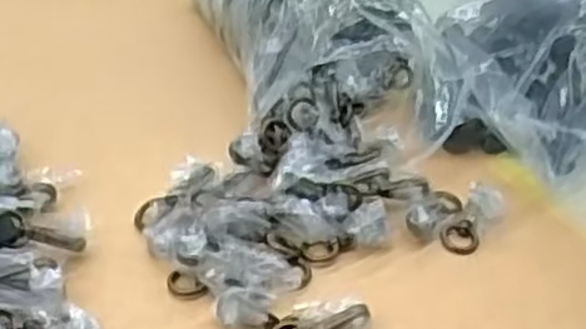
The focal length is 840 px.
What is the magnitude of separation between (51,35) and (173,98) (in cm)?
13.7

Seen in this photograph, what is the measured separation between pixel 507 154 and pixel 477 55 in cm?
7.5

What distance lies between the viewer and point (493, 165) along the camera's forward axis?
0.600m

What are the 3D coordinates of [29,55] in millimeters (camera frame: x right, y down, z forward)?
(-209, -86, 665)

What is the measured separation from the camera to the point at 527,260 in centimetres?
52.8

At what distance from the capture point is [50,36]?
691 mm

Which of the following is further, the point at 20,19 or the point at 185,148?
the point at 20,19

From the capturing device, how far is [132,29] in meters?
0.705

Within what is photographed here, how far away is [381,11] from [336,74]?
0.071m

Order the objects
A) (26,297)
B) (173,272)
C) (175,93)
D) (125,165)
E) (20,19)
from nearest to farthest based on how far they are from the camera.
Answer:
(26,297) < (173,272) < (125,165) < (175,93) < (20,19)

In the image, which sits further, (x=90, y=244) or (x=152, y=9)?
(x=152, y=9)

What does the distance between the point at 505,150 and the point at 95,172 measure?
0.288 meters

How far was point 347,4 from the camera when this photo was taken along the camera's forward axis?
57.3 centimetres

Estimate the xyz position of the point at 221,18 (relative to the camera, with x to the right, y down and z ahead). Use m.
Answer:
(-0.058, -0.118, 0.678)

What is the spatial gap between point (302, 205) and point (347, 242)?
3.6cm

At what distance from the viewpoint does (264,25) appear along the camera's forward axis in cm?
60.5

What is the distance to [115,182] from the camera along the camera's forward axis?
0.549 metres

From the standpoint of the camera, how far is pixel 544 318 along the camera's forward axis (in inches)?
19.35

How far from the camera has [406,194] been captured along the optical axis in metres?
0.541

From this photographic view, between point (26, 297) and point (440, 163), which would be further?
point (440, 163)

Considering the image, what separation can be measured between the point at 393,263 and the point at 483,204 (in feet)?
0.258

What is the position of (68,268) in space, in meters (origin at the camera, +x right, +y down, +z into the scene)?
(-0.131, 0.060, 0.491)

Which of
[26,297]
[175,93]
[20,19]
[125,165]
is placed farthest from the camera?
[20,19]
